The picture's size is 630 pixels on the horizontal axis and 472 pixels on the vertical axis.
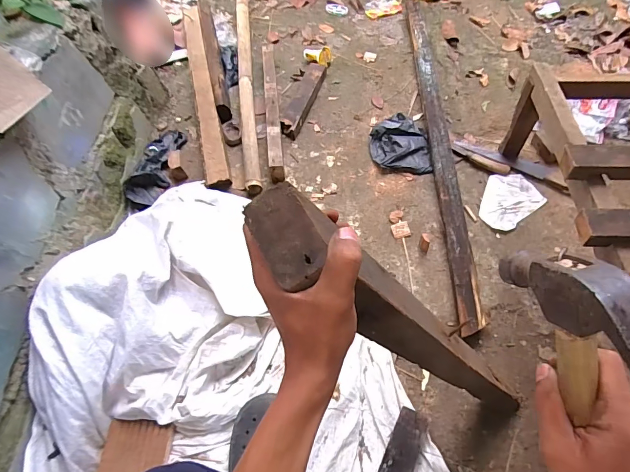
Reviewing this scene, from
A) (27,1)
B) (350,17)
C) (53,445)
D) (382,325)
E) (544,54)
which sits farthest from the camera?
(350,17)

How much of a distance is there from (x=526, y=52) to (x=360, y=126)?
2.435ft

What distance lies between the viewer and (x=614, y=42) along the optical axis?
4.462ft

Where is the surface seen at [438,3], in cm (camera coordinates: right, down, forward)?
(53.3, -99.3, 159.8)

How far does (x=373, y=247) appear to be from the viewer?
1.00 meters

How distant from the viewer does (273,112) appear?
123.0 cm

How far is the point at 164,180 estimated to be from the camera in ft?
3.90

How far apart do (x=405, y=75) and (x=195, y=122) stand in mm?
761

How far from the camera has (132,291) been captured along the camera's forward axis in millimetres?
787

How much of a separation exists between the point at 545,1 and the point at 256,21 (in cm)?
122.9

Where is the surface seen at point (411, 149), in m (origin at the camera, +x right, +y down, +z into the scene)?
(0.290, -0.257, 1.125)

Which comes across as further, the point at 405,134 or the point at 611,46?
the point at 611,46

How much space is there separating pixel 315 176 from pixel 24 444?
868mm

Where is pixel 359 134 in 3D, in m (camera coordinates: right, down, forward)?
(0.148, -0.329, 1.240)

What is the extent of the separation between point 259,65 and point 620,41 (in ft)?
4.50

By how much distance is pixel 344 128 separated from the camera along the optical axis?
49.79 inches

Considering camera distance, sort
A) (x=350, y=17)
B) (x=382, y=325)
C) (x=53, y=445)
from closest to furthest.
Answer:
(x=382, y=325) → (x=53, y=445) → (x=350, y=17)

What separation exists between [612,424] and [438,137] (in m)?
1.01

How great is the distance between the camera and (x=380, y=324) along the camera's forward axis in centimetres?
34.0

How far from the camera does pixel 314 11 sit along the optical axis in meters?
1.67

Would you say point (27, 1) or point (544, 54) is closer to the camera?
point (27, 1)

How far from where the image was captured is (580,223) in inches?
25.61

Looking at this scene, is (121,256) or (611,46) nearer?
(121,256)
